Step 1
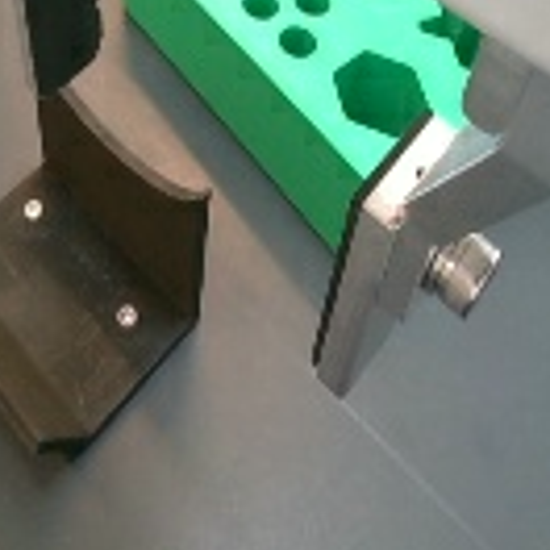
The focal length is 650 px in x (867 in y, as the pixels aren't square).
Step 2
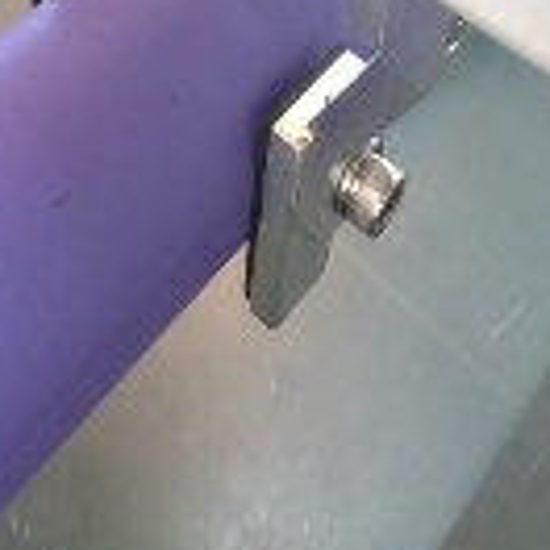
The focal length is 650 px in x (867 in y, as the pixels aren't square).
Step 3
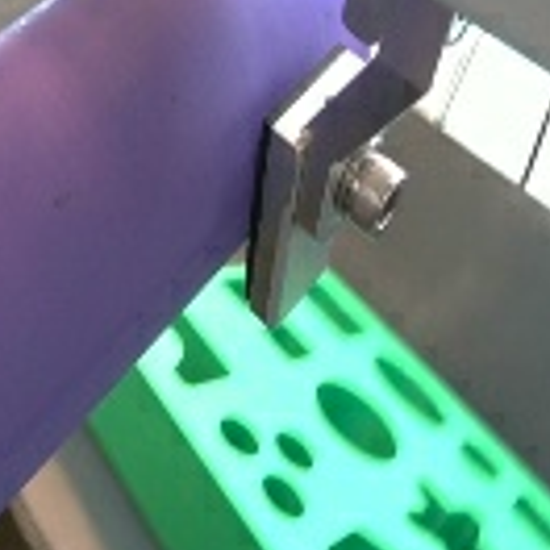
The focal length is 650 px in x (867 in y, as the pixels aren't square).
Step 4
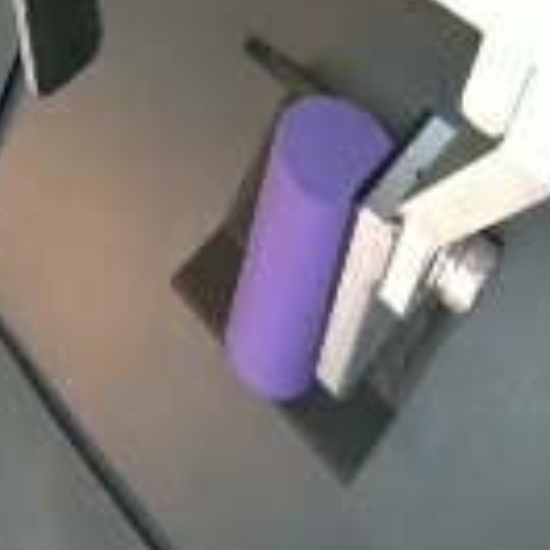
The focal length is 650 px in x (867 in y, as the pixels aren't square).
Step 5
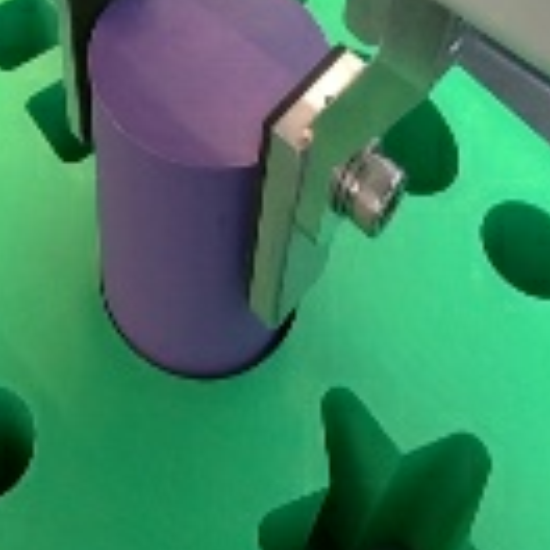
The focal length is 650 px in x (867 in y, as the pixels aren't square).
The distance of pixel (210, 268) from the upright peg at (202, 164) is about 0.8 inches.
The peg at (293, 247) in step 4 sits 10.3 inches from the camera.
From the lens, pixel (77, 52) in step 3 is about 4.0 inches away.
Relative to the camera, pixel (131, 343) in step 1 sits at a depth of 12.5 inches.
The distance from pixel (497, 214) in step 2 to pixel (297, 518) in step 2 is 7.1 inches.
